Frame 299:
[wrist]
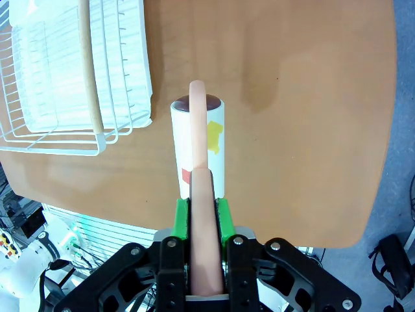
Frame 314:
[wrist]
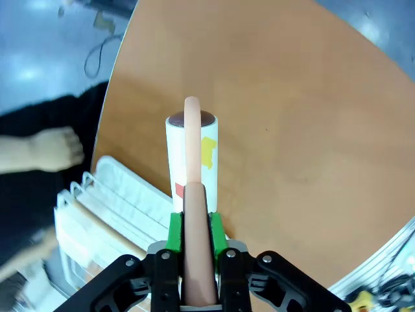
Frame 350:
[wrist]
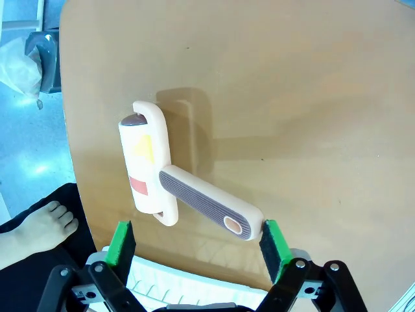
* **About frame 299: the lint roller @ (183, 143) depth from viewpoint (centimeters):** 19.5
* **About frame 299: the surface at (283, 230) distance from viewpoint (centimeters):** 43.0
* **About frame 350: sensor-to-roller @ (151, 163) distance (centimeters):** 22.1
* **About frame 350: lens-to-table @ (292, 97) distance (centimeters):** 21.0
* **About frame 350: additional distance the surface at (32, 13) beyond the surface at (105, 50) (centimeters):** 71.2
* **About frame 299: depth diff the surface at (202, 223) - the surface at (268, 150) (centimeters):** -24.9
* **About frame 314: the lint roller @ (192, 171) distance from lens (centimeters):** 15.9
